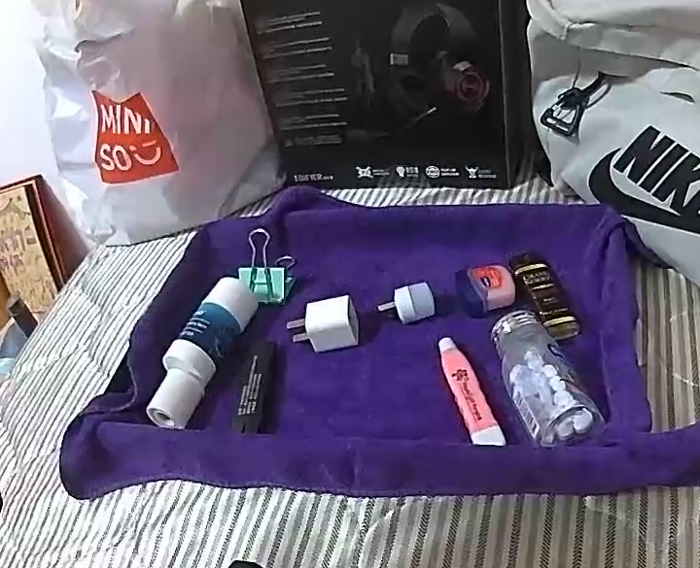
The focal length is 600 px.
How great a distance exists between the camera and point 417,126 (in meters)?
0.488

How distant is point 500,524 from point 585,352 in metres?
0.122

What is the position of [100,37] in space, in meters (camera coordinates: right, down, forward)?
(-0.202, -0.191, 0.405)

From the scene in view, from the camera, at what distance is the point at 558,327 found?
346mm

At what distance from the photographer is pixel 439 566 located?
265 millimetres

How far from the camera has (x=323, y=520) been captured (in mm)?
304

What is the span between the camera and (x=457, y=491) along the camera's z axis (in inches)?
11.32

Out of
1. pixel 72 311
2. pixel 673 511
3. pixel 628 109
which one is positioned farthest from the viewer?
pixel 72 311

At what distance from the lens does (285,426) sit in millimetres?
354

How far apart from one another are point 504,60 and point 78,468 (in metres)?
0.410

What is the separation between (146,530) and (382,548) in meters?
0.153

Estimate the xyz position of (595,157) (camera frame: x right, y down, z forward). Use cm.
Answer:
(16.6, -9.4, 39.1)

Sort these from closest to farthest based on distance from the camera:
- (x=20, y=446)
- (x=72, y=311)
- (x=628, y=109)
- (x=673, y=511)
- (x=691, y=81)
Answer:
(x=673, y=511)
(x=691, y=81)
(x=628, y=109)
(x=20, y=446)
(x=72, y=311)

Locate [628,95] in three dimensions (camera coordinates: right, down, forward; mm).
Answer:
(182, -139, 370)

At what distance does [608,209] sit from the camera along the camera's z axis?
1.253 ft

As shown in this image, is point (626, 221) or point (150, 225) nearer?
point (626, 221)

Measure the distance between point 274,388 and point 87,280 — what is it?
12.04 inches

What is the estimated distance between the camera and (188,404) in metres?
0.371

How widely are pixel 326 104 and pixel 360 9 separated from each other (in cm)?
9.3

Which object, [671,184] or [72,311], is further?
[72,311]

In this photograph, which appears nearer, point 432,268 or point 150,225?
point 432,268

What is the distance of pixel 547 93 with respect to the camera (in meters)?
0.438

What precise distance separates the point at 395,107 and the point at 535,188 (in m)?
0.138
